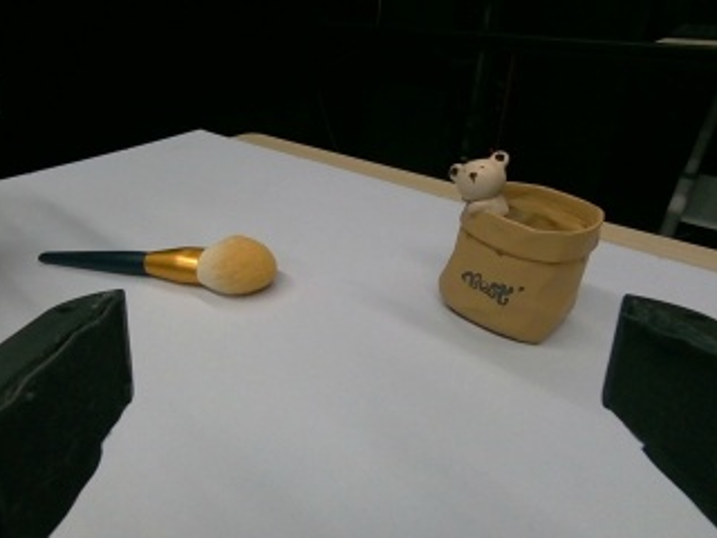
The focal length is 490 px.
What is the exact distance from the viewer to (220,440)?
23.1cm

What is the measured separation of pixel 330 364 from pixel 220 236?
0.189 meters

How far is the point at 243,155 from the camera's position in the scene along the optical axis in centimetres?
61.0

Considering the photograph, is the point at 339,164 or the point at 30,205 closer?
the point at 30,205

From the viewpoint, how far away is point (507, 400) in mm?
264

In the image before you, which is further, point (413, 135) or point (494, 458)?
point (413, 135)

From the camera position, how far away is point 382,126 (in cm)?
151.7

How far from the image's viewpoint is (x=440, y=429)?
244 mm

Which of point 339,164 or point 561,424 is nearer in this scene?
point 561,424

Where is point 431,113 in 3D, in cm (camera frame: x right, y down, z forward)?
(20.9, -45.5, 144.1)

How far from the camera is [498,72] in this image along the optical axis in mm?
1830

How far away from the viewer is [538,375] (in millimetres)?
282

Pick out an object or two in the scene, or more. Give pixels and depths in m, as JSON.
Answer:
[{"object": "tan bag-shaped pot", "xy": [518, 267], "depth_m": 0.284}, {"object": "brush", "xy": [180, 265], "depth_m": 0.338}]

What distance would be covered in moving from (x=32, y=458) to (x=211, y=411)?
0.198 m

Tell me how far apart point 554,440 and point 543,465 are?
1.8cm

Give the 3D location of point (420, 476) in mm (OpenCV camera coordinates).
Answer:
(27, 93, 220)

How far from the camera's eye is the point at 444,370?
28.1 centimetres

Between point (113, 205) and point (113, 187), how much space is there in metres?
0.050
